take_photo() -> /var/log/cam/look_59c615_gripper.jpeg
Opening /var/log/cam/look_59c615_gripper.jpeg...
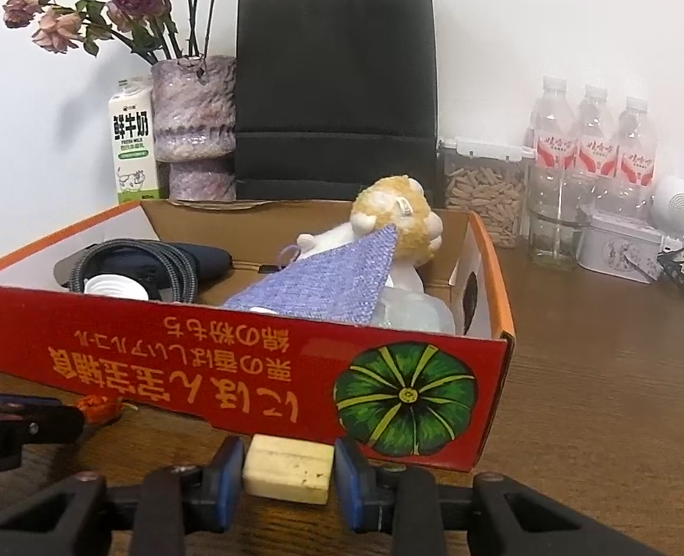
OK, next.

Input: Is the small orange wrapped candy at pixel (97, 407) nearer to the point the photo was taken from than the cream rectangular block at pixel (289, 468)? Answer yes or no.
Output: no
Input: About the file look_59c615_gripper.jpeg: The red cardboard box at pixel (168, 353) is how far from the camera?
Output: 7.8 inches
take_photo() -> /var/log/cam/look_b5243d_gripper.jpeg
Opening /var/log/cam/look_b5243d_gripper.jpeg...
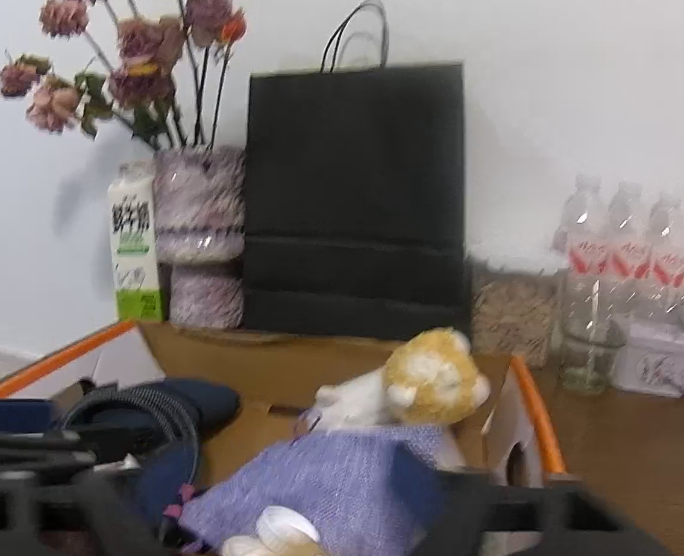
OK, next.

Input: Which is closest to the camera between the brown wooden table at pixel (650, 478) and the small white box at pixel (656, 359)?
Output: the brown wooden table
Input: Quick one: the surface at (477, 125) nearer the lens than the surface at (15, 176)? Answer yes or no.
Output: yes
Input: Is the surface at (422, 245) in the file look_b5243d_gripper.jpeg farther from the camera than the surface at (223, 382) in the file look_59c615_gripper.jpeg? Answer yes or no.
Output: yes
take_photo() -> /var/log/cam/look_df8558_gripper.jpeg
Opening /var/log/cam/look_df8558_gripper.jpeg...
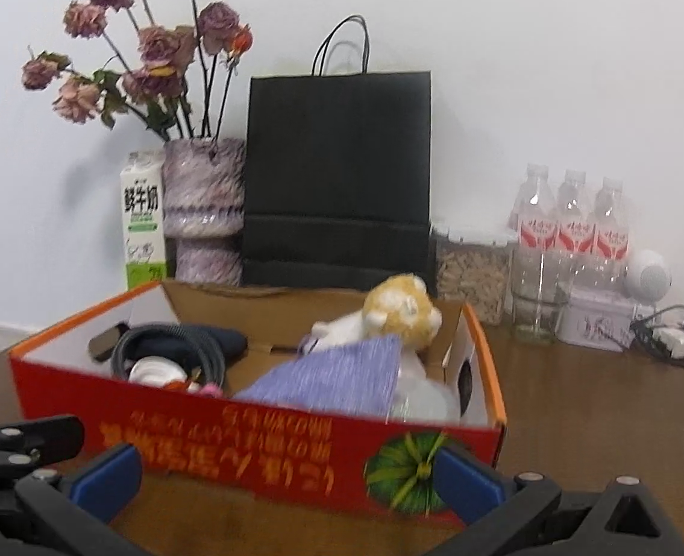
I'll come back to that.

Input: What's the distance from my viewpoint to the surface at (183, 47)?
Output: 19.8 inches
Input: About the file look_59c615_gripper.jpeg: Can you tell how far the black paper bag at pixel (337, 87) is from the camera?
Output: 20.2 inches
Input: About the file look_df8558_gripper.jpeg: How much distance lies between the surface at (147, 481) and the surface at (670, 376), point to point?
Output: 22.6 inches
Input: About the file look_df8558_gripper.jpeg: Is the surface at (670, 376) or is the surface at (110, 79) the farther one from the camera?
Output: the surface at (110, 79)
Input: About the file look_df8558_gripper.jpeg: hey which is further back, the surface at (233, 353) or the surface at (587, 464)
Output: the surface at (233, 353)
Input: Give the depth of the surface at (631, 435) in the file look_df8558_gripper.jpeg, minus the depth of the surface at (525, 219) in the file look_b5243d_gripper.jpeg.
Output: -9.2 inches
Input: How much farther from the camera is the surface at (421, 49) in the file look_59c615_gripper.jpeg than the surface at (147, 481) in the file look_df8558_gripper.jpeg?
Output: 8.6 inches
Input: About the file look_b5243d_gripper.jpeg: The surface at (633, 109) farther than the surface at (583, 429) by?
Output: 5.4 inches
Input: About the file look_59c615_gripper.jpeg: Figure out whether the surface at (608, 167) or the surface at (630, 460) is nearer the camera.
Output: the surface at (630, 460)
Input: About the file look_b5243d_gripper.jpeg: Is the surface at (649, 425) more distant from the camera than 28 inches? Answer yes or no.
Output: no
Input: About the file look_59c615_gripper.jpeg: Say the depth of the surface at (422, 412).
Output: 7.1 inches
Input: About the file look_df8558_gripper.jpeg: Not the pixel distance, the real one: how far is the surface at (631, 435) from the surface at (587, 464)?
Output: 3.1 inches
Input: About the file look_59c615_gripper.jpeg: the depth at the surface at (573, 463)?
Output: 7.6 inches
